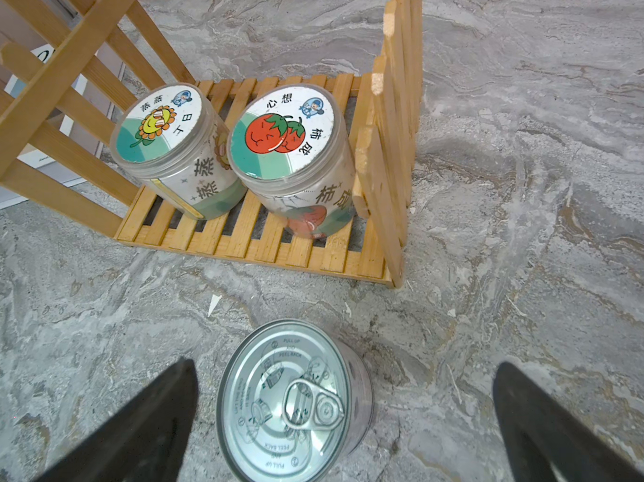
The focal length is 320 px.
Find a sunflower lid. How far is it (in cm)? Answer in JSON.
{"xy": [158, 124], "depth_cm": 25.3}
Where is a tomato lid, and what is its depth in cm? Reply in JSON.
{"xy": [284, 127], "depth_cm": 22.1}
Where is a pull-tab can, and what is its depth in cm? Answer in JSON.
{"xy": [294, 395], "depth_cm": 16.9}
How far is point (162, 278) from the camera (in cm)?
31.8
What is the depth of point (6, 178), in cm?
24.2
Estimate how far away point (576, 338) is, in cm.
21.9
